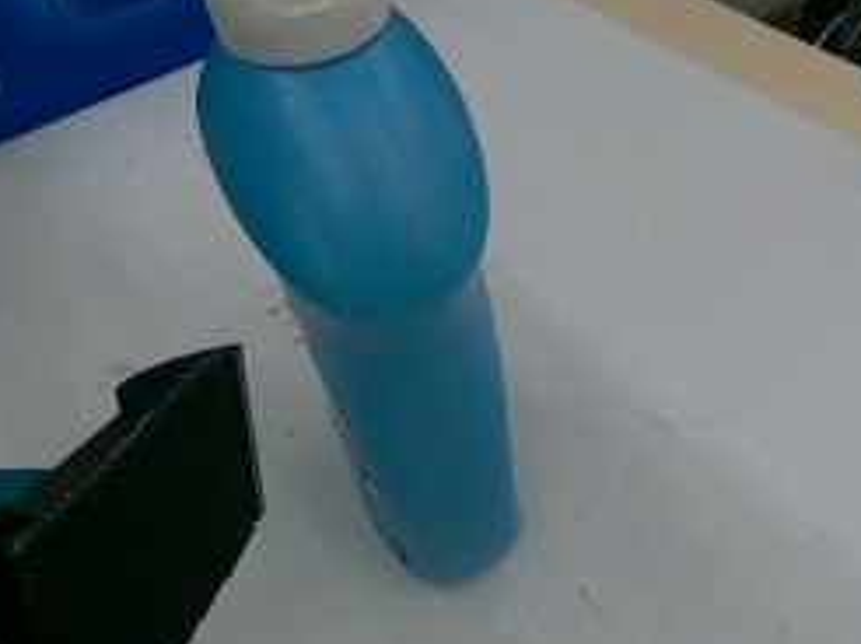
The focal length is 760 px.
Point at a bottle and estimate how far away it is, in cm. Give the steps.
Pixel: (386, 309)
Opposite edges: (278, 272), (485, 178)
Apparent size = √((485 - 278)² + (272 - 178)²) = 227 px
Real size ≈ 4.3 cm
Depth = focal length × real size / apparent size = 760 × 4.3 / 227 = 14.4 cm
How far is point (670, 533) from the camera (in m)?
0.264
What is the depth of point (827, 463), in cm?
27.8
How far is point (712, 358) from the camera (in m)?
0.309
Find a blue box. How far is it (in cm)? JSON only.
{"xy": [19, 12], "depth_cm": 38.5}
